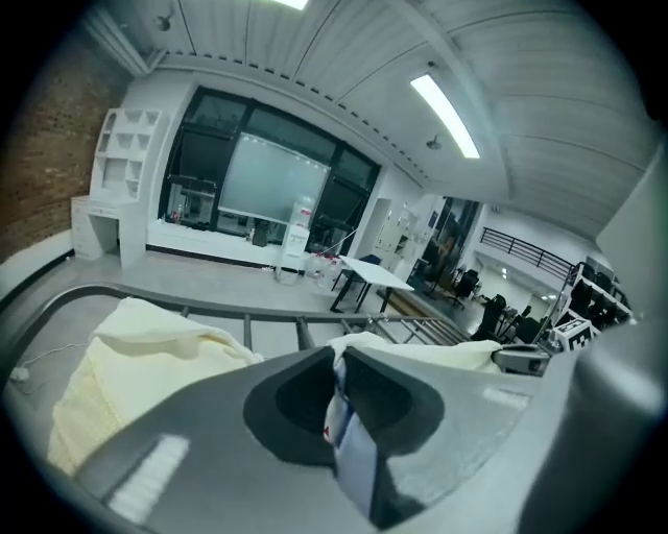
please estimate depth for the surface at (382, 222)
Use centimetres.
264.6

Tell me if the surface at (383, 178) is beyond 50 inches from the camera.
yes

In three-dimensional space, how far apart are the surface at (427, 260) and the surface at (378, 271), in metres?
3.436

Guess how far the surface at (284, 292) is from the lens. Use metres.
2.071

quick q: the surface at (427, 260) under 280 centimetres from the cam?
no

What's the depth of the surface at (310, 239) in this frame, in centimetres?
297.9

